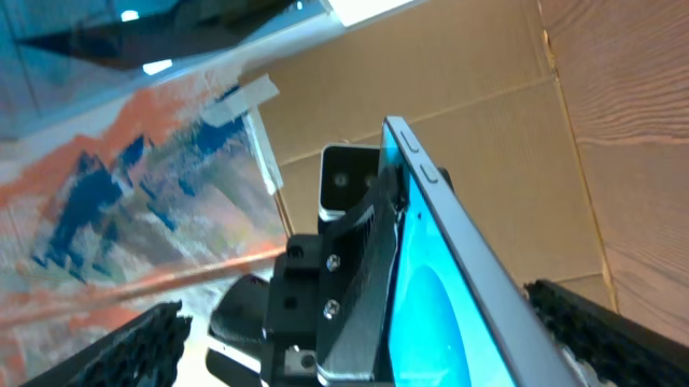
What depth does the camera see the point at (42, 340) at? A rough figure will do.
Roughly 92 cm.

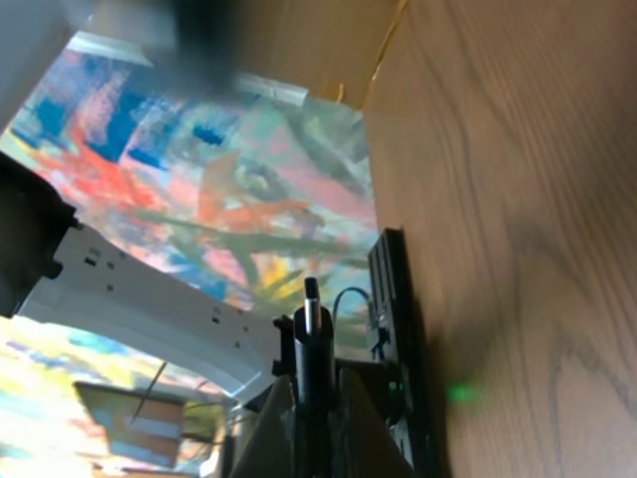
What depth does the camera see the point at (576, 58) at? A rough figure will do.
Roughly 33 cm.

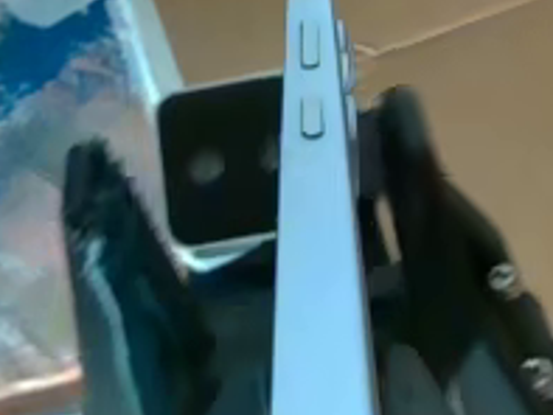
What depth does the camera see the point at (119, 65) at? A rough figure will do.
Roughly 79 cm.

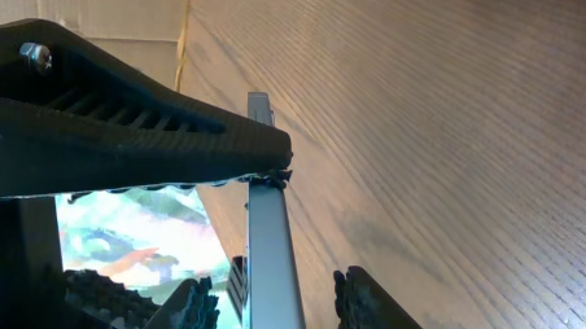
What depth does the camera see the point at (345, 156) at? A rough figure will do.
Roughly 33 cm.

